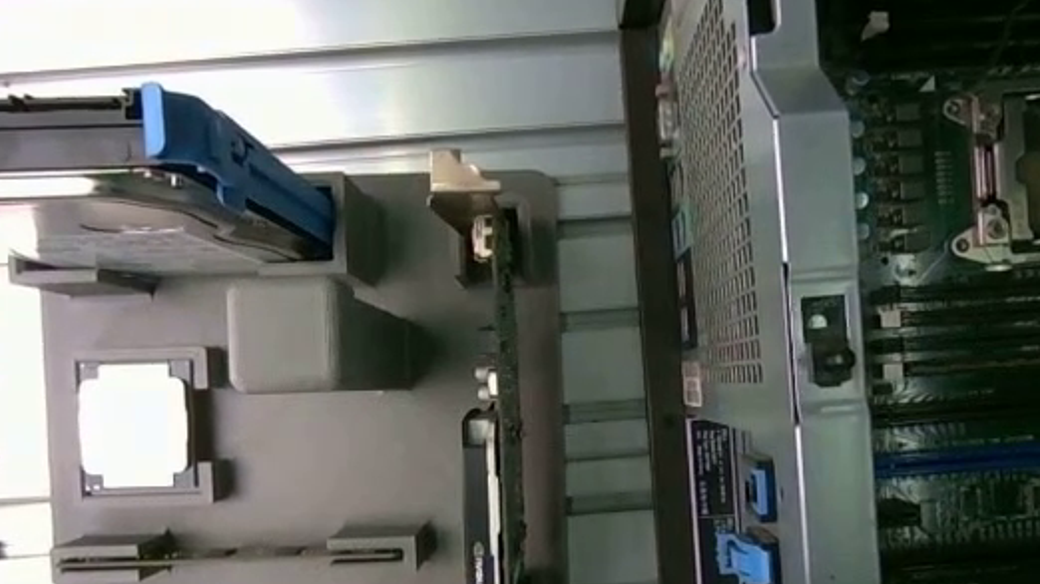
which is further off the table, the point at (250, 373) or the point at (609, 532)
the point at (250, 373)
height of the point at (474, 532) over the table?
about 0.079 meters
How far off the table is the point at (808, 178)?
about 0.168 meters
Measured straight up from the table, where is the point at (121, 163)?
about 0.155 meters
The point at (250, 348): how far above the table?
about 0.146 meters
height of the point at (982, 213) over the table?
about 0.021 meters
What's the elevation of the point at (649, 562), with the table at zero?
about 0.000 meters
